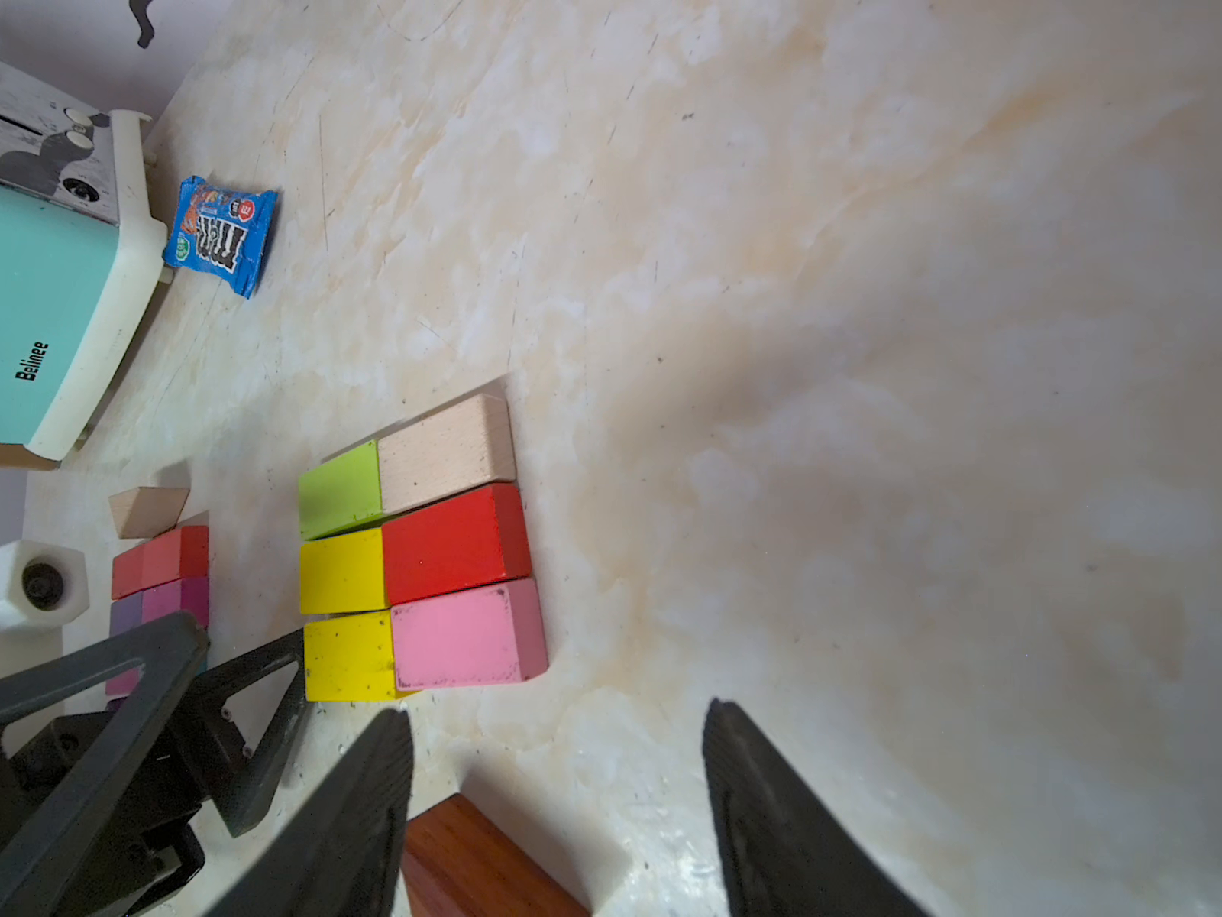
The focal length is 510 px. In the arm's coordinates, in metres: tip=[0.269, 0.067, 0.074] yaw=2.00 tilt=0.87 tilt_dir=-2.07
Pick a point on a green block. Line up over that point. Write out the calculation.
Green block: at (341, 501)
Going straight down, the gripper lands at: (689, 671)
Error right in the image: about -0.152 m
Error up in the image: about 0.051 m
Image right, in the arm's axes = (cos(yaw), sin(yaw)) = (cos(2.00), sin(2.00)) = (-0.416, 0.909)
Image up, in the arm's axes = (-sin(yaw), cos(yaw)) = (-0.909, -0.416)
Move = error right * image right + error up * image up = -0.152 * (-0.416, 0.909) + 0.051 * (-0.909, -0.416) = (0.017, -0.159) m
Target = tip + move = (0.269, 0.067) + (0.017, -0.159) = (0.286, -0.092) m
Length of the move = sqrt(0.017^2 + (-0.159)^2) = 0.160 m
Lined up already (within 0.02 m)? 0.160 >= 0.02, so no
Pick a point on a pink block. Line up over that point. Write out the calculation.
Pink block: at (468, 638)
Going straight down, the gripper lands at: (689, 671)
Error right in the image: about -0.073 m
Error up in the image: about 0.004 m
Image right, in the arm's axes = (cos(yaw), sin(yaw)) = (cos(2.00), sin(2.00)) = (-0.416, 0.909)
Image up, in the arm's axes = (-sin(yaw), cos(yaw)) = (-0.909, -0.416)
Move = error right * image right + error up * image up = -0.073 * (-0.416, 0.909) + 0.004 * (-0.909, -0.416) = (0.027, -0.068) m
Target = tip + move = (0.269, 0.067) + (0.027, -0.068) = (0.296, -0.001) m
Length of the move = sqrt(0.027^2 + (-0.068)^2) = 0.073 m
Lined up already (within 0.02 m)? 0.073 >= 0.02, so no
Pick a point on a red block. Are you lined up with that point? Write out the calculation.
Red block: at (458, 545)
Going straight down, the gripper lands at: (689, 671)
Error right in the image: about -0.078 m
Error up in the image: about 0.032 m
Image right, in the arm's axes = (cos(yaw), sin(yaw)) = (cos(2.00), sin(2.00)) = (-0.416, 0.909)
Image up, in the arm's axes = (-sin(yaw), cos(yaw)) = (-0.909, -0.416)
Move = error right * image right + error up * image up = -0.078 * (-0.416, 0.909) + 0.032 * (-0.909, -0.416) = (0.003, -0.084) m
Target = tip + move = (0.269, 0.067) + (0.003, -0.084) = (0.272, -0.017) m
Length of the move = sqrt(0.003^2 + (-0.084)^2) = 0.084 m
Lined up (within 0.02 m)? 0.084 >= 0.02, so no
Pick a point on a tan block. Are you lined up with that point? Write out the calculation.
Tan block: at (447, 453)
Going straight down, the gripper lands at: (689, 671)
Error right in the image: about -0.086 m
Error up in the image: about 0.065 m
Image right, in the arm's axes = (cos(yaw), sin(yaw)) = (cos(2.00), sin(2.00)) = (-0.416, 0.909)
Image up, in the arm's axes = (-sin(yaw), cos(yaw)) = (-0.909, -0.416)
Move = error right * image right + error up * image up = -0.086 * (-0.416, 0.909) + 0.065 * (-0.909, -0.416) = (-0.023, -0.105) m
Target = tip + move = (0.269, 0.067) + (-0.023, -0.105) = (0.246, -0.038) m
Length of the move = sqrt((-0.023)^2 + (-0.105)^2) = 0.107 m
Lined up (within 0.02 m)? 0.107 >= 0.02, so no
